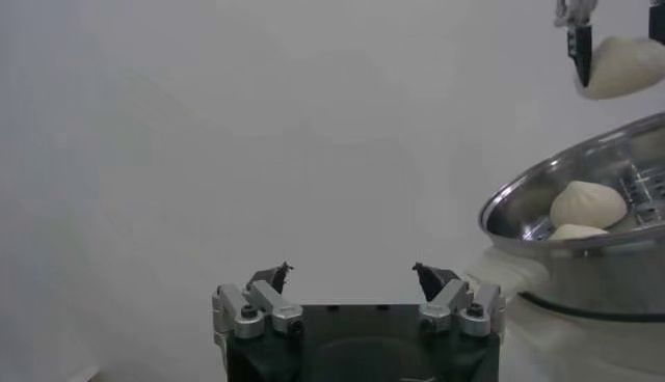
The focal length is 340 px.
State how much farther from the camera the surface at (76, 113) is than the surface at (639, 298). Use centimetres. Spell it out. thirty-three centimetres
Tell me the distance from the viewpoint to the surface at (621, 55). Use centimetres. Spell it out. thirty-one centimetres
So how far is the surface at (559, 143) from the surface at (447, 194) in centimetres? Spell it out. twenty-three centimetres
